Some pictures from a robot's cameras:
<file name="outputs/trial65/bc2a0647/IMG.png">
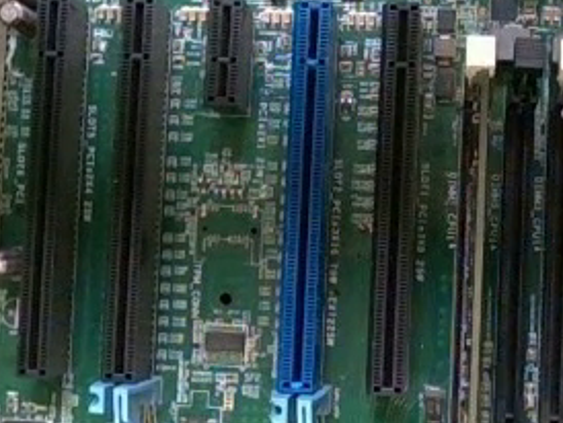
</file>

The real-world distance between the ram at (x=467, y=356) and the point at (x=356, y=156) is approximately 2.1 inches.
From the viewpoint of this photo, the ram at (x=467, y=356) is 7.2 inches away.
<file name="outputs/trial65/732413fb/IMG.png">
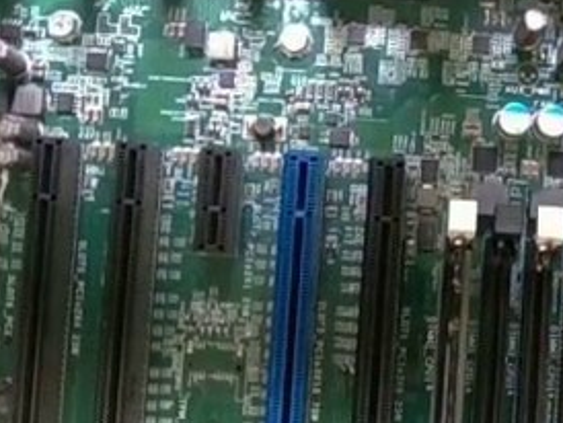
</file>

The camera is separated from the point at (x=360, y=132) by 8.0 inches.
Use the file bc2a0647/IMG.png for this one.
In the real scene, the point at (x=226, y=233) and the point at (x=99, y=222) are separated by 1.2 inches, point to point.
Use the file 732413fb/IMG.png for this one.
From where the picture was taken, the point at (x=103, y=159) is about 8.3 inches away.
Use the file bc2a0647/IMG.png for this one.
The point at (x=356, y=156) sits 7.6 inches from the camera.
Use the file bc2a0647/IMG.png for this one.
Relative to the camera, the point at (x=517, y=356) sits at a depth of 7.1 inches.
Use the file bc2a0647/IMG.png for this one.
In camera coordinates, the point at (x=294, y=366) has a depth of 7.3 inches.
